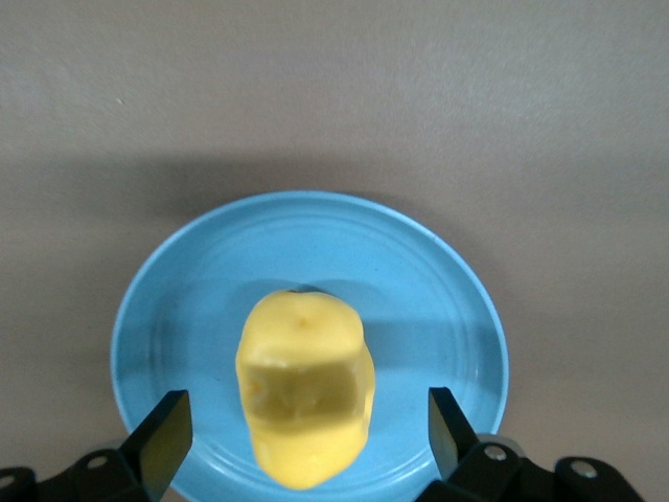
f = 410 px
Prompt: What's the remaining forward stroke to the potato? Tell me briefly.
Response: About 1.6 centimeters.

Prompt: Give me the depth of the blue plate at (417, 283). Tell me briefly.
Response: Somewhere near 21.0 centimeters.

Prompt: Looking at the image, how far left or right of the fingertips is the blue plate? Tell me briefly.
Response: Around 5.3 centimeters to the right.

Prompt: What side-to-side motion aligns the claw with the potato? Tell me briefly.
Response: Should be 0.3 centimeters to the left.

